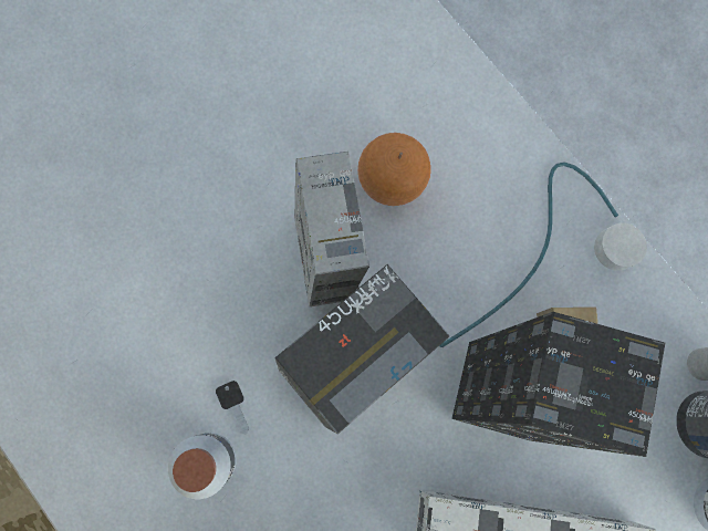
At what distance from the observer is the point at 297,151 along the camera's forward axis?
0.651 metres

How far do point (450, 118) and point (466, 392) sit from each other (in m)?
0.262

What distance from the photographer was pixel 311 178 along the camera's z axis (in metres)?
0.484

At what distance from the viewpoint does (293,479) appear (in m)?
0.591

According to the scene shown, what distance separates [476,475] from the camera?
60.6cm

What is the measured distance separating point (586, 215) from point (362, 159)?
224 millimetres

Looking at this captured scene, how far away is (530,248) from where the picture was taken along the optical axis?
653mm

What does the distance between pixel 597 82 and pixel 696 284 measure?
459 millimetres

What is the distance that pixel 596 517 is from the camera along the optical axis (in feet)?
1.961

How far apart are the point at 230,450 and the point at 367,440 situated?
12.1 cm

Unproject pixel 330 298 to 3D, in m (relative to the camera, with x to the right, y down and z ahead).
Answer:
(-0.020, 0.028, 0.589)

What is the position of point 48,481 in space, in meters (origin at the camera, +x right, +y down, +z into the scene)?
(-0.259, 0.183, 0.572)

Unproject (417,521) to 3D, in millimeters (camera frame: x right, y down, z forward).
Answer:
(54, 217, 589)

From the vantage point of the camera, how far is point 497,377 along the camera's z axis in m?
0.510

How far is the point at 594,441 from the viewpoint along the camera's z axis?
0.416 meters

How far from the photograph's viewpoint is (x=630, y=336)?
431mm

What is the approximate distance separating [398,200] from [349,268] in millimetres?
156
